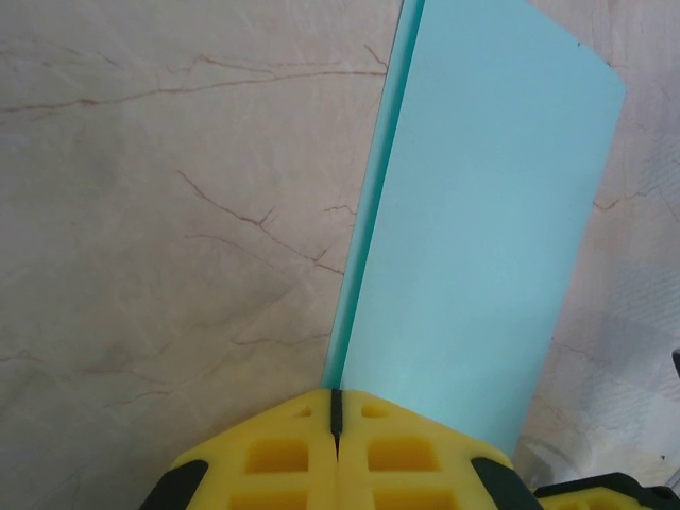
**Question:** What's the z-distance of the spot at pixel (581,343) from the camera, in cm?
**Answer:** Approximately 17.6 centimetres

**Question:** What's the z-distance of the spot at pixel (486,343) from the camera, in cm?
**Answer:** Approximately 12.7 centimetres

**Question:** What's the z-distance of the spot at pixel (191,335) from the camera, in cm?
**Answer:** Approximately 7.0 centimetres

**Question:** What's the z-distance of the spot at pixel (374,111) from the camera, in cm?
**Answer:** Approximately 8.2 centimetres

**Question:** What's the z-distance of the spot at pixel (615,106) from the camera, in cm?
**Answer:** Approximately 14.2 centimetres

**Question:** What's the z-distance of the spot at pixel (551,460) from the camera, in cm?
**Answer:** Approximately 18.9 centimetres

